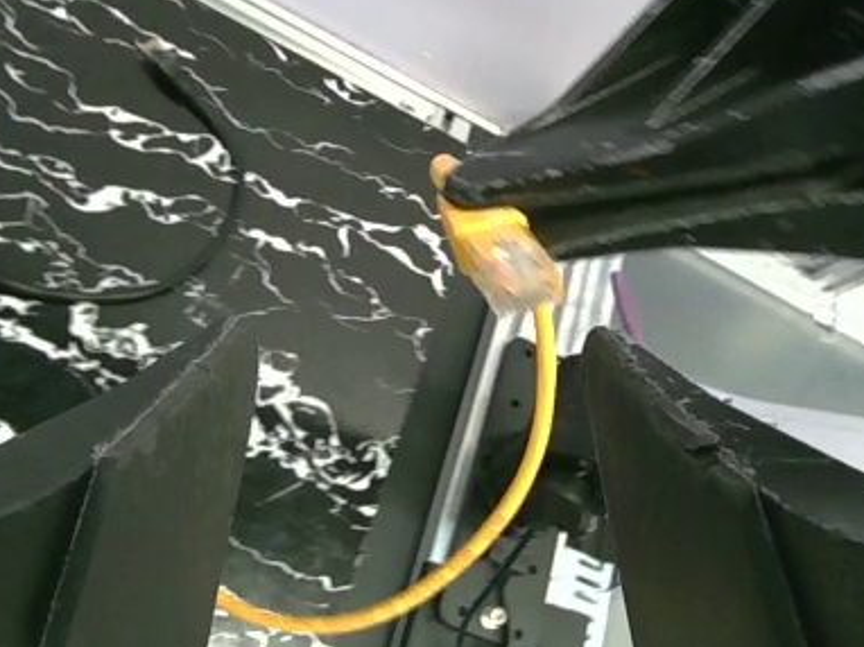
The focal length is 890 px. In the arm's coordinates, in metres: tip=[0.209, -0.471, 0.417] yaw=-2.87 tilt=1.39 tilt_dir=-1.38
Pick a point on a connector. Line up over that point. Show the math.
Connector: at (500, 252)
Where the gripper would land: (122, 598)
Error right in the picture ≈ 0.012 m
Error up in the picture ≈ 0.017 m
Picture right, in the arm's axes = (cos(yaw), sin(yaw)) = (cos(-2.87), sin(-2.87)) = (-0.963, -0.268)
Picture up, in the arm's axes = (-sin(yaw), cos(yaw)) = (0.268, -0.963)
Move = error right × picture right + error up × picture up = 0.012 × (-0.963, -0.268) + 0.017 × (0.268, -0.963) = (-0.007, -0.020) m
Goal = tip + move = (0.209, -0.471) + (-0.007, -0.020) = (0.202, -0.491) m
Length of the move = √((-0.007)² + (-0.020)²) = 0.021 m
Already lined up (within 0.02 m)? 0.021 ≥ 0.02, so no
